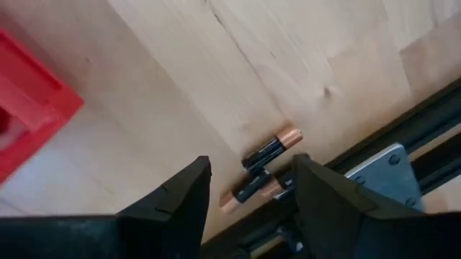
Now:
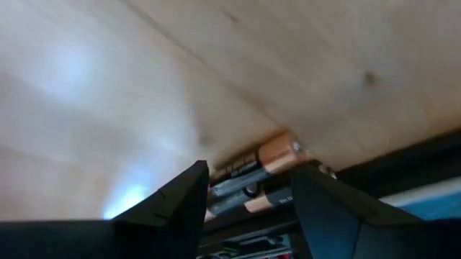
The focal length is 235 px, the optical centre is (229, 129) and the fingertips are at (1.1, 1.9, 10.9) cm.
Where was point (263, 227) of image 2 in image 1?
[273, 218]
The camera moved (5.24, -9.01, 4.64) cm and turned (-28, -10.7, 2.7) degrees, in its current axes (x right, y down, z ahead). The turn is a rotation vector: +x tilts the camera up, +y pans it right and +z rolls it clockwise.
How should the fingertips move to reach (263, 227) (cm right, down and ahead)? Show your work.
Same point in image 1: (273, 218)
Lens distortion: small
Corrected for the turn = (273, 218) rotated by (28, 10.7, -2.7) degrees = (319, 97)
Parallax in y = 97 − 227 = -130 px
Pixels from centre = 97 − 129 = -32 px
Depth = (focal length × move down − pixels from centre × move ahead) / parallax = (235 × (-9.01) − (-32) × 4.64) / (-130) = (-2117.35 − (-148.48)) / (-130) = -1968.87 / (-130) = 15.1 cm
Right of the camera = (x − centre x) × depth / focal length = (263 − 229) × 15.1 / 235 = 2.2 cm
Down from the camera = (y − centre y) × depth / focal length = (227 − 129) × 15.1 / 235 = 6.3 cm
Offset = (right, down, depth) − fingertips = (2.2, 6.3, 15.1) − (1.1, 1.9, 10.9) = (1.1, 4.4, 4.2) cm
Would closing now pinch that exact spot? no
